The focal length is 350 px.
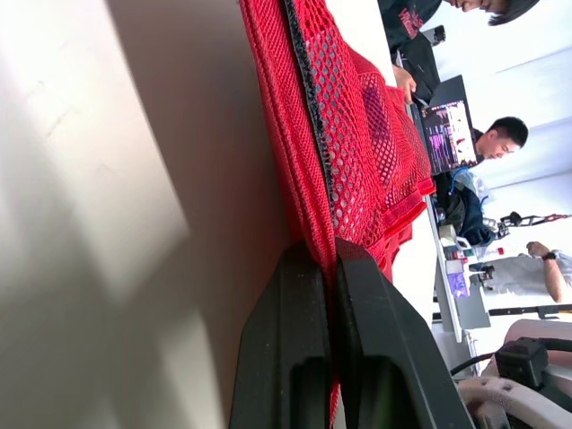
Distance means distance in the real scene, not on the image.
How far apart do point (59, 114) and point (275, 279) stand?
54mm

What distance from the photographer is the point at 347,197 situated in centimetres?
9.9

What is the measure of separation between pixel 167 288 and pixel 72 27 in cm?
6.1

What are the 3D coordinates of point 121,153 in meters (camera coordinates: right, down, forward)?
(-0.037, -0.014, 0.079)

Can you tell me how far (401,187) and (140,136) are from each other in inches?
5.65

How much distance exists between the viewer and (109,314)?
0.225 ft

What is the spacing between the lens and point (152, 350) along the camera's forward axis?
7.3 centimetres

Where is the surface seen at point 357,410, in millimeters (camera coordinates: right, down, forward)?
(13, 35, 61)

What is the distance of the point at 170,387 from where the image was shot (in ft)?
0.242

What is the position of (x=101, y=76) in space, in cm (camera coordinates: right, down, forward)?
(-4.2, -3.1, 7.9)

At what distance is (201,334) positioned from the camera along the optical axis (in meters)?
0.082

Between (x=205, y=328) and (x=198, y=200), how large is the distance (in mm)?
32

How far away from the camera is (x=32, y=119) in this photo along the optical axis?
2.58 inches

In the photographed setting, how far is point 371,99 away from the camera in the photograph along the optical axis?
0.176 m

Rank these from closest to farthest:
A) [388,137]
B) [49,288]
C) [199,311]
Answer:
[49,288]
[199,311]
[388,137]

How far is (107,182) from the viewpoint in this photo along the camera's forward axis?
0.245ft

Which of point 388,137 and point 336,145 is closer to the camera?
point 336,145

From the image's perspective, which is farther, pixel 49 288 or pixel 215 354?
pixel 215 354

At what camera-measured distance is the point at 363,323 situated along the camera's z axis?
0.062 metres

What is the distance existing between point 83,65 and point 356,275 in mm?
74

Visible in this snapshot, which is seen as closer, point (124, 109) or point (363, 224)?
point (124, 109)

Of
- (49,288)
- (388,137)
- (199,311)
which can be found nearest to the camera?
(49,288)

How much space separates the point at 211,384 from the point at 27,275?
0.045 metres
